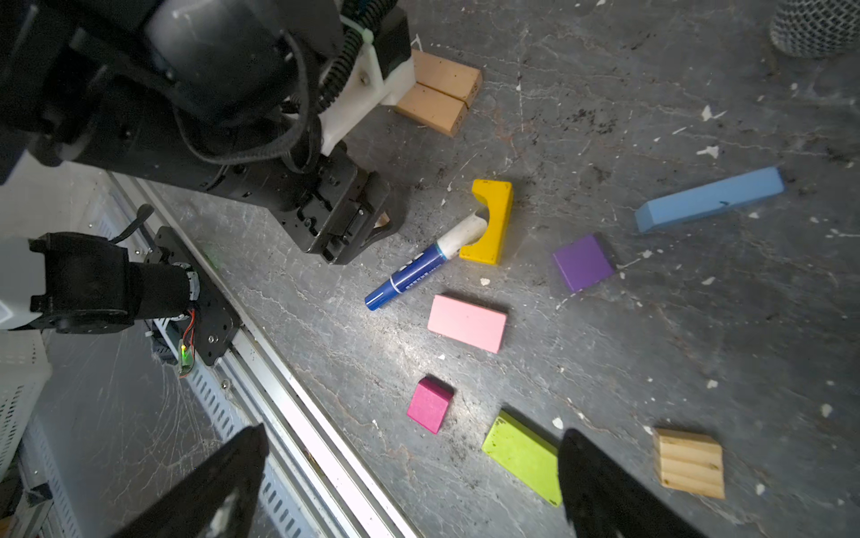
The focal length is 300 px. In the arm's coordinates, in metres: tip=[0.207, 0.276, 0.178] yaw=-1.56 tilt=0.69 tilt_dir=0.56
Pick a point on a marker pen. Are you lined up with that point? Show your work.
Marker pen: pixel (423, 265)
Where the gripper would land if lowered vertically: (488, 355)
Offset right in the image ≈ -0.049 m
Offset up in the image ≈ 0.071 m
Image right, in the arm's axes = (cos(yaw), sin(yaw)) = (cos(-1.56), sin(-1.56)) = (0.011, -1.000)
Image up, in the arm's axes = (-sin(yaw), cos(yaw)) = (1.000, 0.011)
Move = offset right × image right + offset up × image up = -0.049 × (0.011, -1.000) + 0.071 × (1.000, 0.011) = (0.070, 0.050) m
Target = tip + move = (0.207, 0.276) + (0.070, 0.050) = (0.277, 0.326) m
Distance to move = √(0.070² + 0.050²) = 0.086 m
Lined up (within 0.02 m)? 0.086 ≥ 0.02, so no
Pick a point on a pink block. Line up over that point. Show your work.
Pink block: pixel (467, 322)
Where the gripper would land if lowered vertically: (488, 355)
Offset right in the image ≈ -0.014 m
Offset up in the image ≈ 0.026 m
Image right, in the arm's axes = (cos(yaw), sin(yaw)) = (cos(-1.56), sin(-1.56)) = (0.011, -1.000)
Image up, in the arm's axes = (-sin(yaw), cos(yaw)) = (1.000, 0.011)
Move = offset right × image right + offset up × image up = -0.014 × (0.011, -1.000) + 0.026 × (1.000, 0.011) = (0.026, 0.014) m
Target = tip + move = (0.207, 0.276) + (0.026, 0.014) = (0.233, 0.290) m
Distance to move = √(0.026² + 0.014²) = 0.030 m
Already lined up (within 0.02 m)? 0.030 ≥ 0.02, so no
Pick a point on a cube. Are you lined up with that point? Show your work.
Cube: pixel (689, 463)
Where the gripper would land if lowered vertically: (488, 355)
Offset right in the image ≈ 0.121 m
Offset up in the image ≈ -0.051 m
Image right, in the arm's axes = (cos(yaw), sin(yaw)) = (cos(-1.56), sin(-1.56)) = (0.011, -1.000)
Image up, in the arm's axes = (-sin(yaw), cos(yaw)) = (1.000, 0.011)
Move = offset right × image right + offset up × image up = 0.121 × (0.011, -1.000) + (-0.051) × (1.000, 0.011) = (-0.050, -0.122) m
Target = tip + move = (0.207, 0.276) + (-0.050, -0.122) = (0.157, 0.154) m
Distance to move = √((-0.050)² + (-0.122)²) = 0.132 m
Lined up (within 0.02 m)? 0.132 ≥ 0.02, so no
